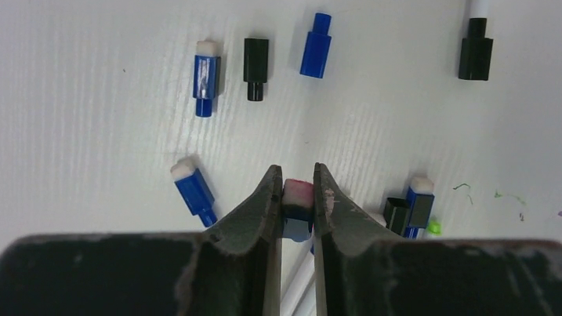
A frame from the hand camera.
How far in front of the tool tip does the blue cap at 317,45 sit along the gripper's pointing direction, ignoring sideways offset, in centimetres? I'd say 6.5 cm.
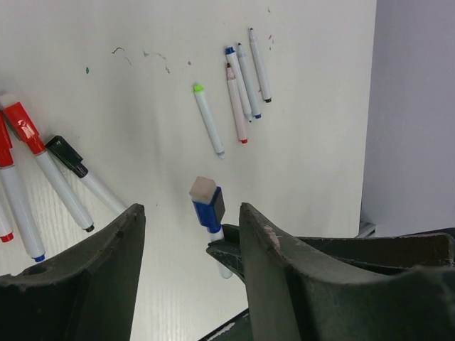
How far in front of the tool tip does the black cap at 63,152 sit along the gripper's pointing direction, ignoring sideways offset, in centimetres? I'd say 6.6 cm.
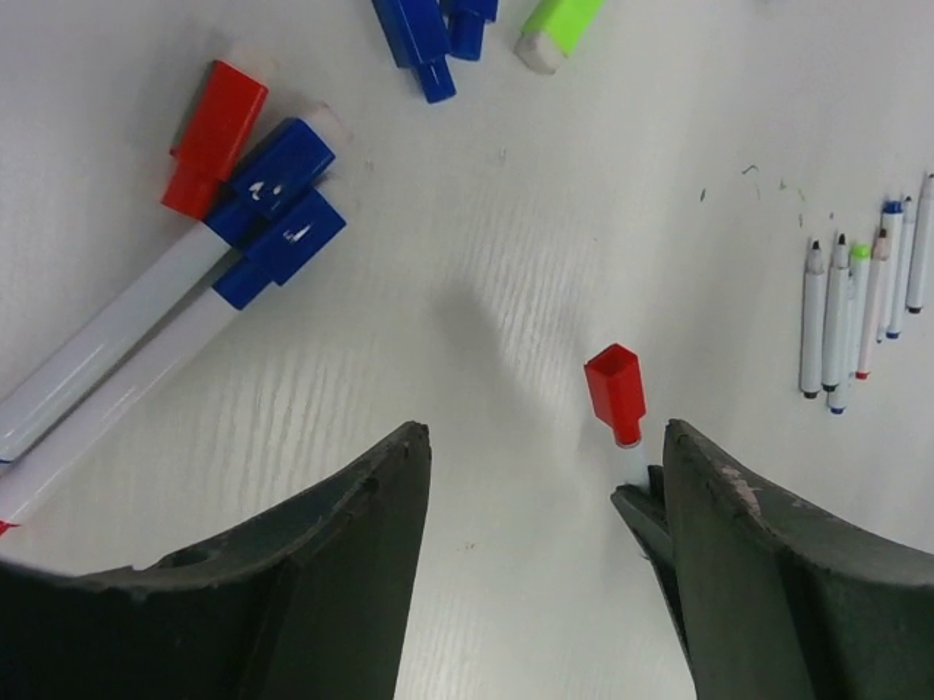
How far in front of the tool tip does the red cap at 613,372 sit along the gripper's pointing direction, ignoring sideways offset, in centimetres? I'd say 3.1 cm.
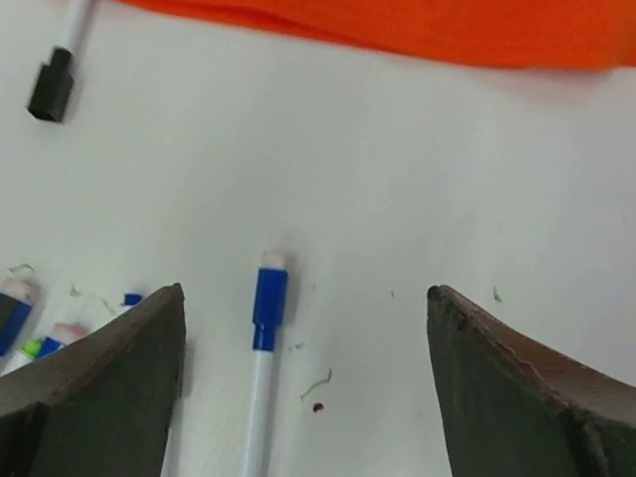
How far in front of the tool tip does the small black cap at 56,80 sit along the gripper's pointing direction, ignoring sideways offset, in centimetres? I'd say 13.2 cm.
